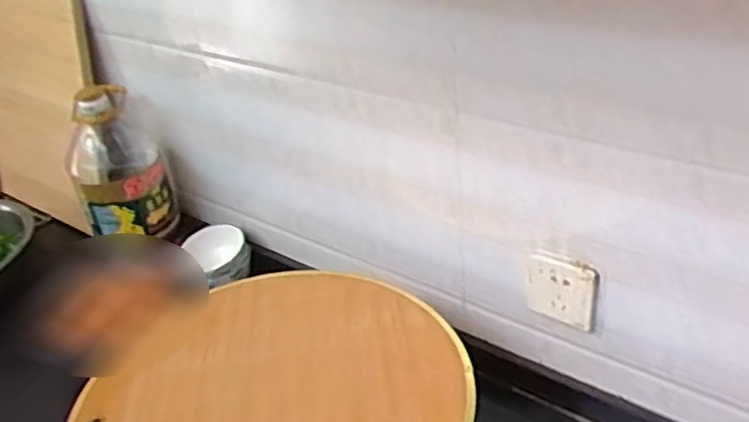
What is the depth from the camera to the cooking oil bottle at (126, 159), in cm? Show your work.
Edge pixels: (86, 86), (148, 235)
Actual size across the view ≈ 27.0 cm
Apparent size = √((148 − 86)² + (235 − 86)²) = 161 px
Focal length ≈ 700 px
Depth = focal length × actual size ÷ apparent size = 700 × 27.0 ÷ 161 = 117.4 cm
